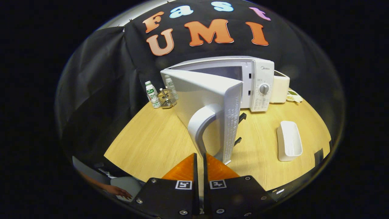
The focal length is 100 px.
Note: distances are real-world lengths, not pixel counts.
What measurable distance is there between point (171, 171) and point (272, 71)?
0.402m

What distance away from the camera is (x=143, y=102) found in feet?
3.320

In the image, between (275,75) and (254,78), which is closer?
(254,78)

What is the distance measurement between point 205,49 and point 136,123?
0.780 m

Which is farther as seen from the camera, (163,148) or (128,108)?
(128,108)

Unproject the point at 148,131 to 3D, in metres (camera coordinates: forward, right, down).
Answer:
(0.442, -0.246, 0.099)

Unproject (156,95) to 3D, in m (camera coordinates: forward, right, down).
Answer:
(0.583, -0.257, -0.129)

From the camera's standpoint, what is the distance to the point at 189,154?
304 millimetres

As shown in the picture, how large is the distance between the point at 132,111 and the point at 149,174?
2.784 ft

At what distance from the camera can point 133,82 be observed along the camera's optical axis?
0.827 metres

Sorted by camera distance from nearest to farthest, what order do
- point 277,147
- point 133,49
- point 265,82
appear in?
point 277,147 → point 265,82 → point 133,49

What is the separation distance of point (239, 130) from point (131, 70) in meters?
1.107

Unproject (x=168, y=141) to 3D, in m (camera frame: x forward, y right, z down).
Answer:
(0.365, -0.115, 0.128)

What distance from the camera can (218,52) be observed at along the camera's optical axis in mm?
616

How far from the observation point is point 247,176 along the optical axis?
0.065 m

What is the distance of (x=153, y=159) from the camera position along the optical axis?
0.977 feet

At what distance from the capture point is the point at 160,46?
650mm

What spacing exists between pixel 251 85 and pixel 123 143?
656 millimetres

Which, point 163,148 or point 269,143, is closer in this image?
point 269,143

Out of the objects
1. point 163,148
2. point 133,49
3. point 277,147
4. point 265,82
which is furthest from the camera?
point 133,49

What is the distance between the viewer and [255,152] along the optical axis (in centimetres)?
25.0

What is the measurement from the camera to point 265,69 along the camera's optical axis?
243 millimetres

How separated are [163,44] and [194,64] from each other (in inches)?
25.91
